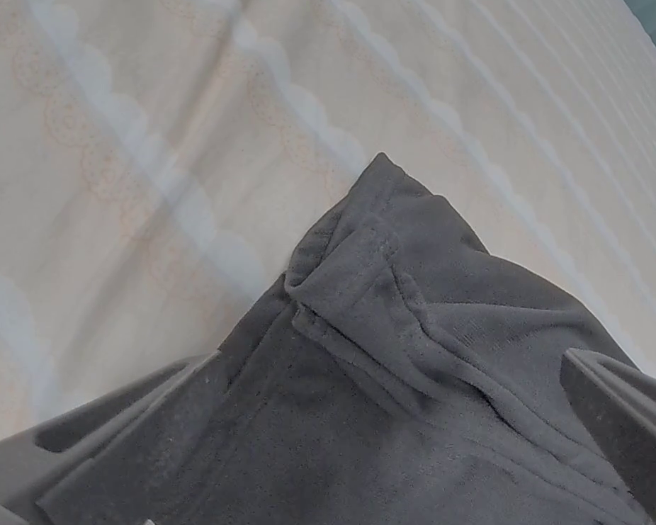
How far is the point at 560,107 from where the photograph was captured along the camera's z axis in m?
0.286

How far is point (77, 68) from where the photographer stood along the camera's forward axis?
0.125m

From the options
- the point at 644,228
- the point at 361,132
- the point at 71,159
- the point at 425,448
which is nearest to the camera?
the point at 71,159

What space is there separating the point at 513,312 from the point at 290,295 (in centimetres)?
11.6

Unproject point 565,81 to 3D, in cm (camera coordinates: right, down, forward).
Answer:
(25.2, -18.6, 30.7)

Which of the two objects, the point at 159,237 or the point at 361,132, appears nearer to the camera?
the point at 159,237

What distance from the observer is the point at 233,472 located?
0.119 meters

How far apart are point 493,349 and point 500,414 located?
0.111 feet

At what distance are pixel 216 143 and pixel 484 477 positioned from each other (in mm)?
197

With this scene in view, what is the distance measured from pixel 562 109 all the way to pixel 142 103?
1.135 feet

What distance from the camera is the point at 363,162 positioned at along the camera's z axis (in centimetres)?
17.7

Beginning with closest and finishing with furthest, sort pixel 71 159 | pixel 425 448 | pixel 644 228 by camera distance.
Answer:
pixel 71 159 → pixel 425 448 → pixel 644 228

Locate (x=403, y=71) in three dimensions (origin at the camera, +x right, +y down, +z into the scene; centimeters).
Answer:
(4.4, -11.6, 20.2)

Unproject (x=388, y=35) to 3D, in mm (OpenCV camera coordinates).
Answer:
(35, -143, 202)

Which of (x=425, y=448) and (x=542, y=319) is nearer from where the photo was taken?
(x=425, y=448)

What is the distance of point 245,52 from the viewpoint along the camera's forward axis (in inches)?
6.20

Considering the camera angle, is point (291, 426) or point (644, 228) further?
point (644, 228)

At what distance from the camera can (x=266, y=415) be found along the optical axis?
129 millimetres

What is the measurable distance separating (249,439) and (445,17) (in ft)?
0.968

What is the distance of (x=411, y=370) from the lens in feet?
0.496

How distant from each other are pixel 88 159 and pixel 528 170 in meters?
0.265

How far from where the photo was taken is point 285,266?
152 millimetres

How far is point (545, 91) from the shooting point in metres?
0.278
